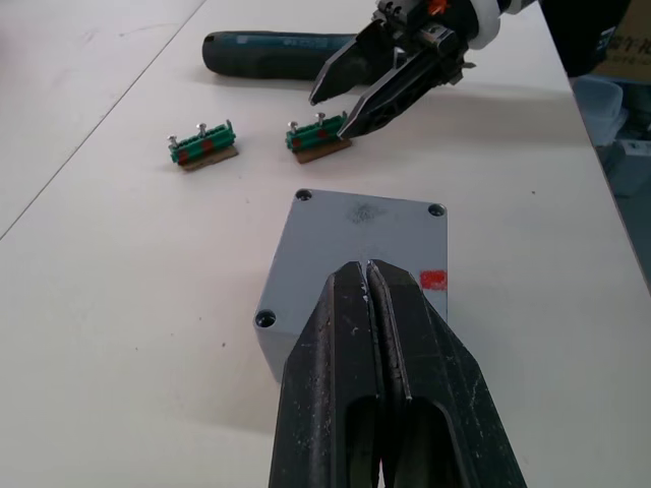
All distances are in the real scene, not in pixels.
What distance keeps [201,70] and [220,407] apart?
1.032ft

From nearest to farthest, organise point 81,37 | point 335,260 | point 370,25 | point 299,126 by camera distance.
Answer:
point 335,260 → point 370,25 → point 299,126 → point 81,37

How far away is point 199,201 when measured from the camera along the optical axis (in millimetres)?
270

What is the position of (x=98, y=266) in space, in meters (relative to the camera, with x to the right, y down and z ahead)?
(-0.138, 0.015, 0.240)

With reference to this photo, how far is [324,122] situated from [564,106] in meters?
0.21

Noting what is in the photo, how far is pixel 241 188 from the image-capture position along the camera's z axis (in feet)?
0.91

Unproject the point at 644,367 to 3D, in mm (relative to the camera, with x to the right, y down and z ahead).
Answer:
(154, 60, 190)

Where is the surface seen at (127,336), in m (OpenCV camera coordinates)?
(-0.105, 0.049, 0.210)

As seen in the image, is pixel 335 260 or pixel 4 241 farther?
pixel 4 241

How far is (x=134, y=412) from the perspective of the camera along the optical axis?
18.6cm

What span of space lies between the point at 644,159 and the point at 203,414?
1.37m

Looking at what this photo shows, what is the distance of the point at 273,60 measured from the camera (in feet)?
1.11

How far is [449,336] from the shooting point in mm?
68

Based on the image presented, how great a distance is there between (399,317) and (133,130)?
0.32 metres

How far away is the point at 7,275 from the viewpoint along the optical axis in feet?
0.78

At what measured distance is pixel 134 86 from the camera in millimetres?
365

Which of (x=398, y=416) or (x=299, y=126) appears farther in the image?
(x=299, y=126)

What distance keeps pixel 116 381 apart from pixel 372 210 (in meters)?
0.15

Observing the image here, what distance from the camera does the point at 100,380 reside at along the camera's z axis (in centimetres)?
19.6

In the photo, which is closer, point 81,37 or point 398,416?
point 398,416

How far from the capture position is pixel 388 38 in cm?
26.6

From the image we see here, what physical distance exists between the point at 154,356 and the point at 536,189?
0.844 ft

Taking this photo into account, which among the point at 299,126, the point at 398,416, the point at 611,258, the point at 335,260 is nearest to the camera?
the point at 398,416
